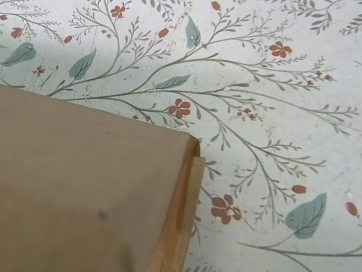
Estimate the real-world distance between pixel column 346, row 23 and pixel column 335, row 57.
3.1 centimeters or so.
the camera and pixel column 346, row 23 more than 10 centimeters apart? True or false?
true
I want to know how far pixel column 123, row 63 is from the camera.
About 27.2 centimeters.
Distance from camera: which is greater, pixel column 335, row 57 or pixel column 260, row 225?
Pixel column 335, row 57, it's more distant.
Pixel column 306, row 195 is how far from pixel column 270, row 57?
I get 10.1 centimeters.
